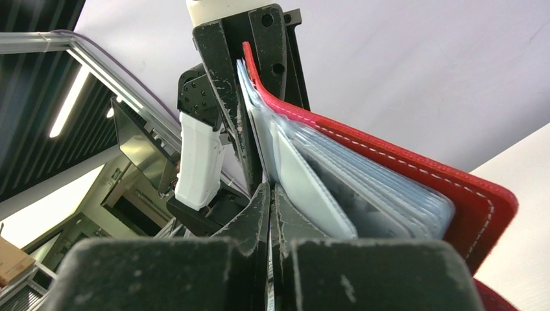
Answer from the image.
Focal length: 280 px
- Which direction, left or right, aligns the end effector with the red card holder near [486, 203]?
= right
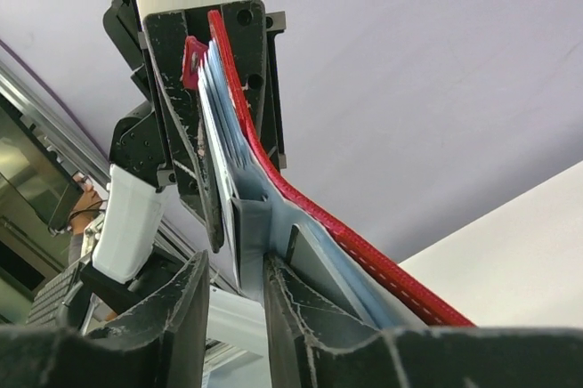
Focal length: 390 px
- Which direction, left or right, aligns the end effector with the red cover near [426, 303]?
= right
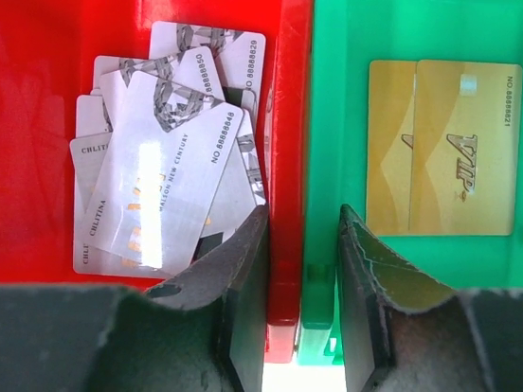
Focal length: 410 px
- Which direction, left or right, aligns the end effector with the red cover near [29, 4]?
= left
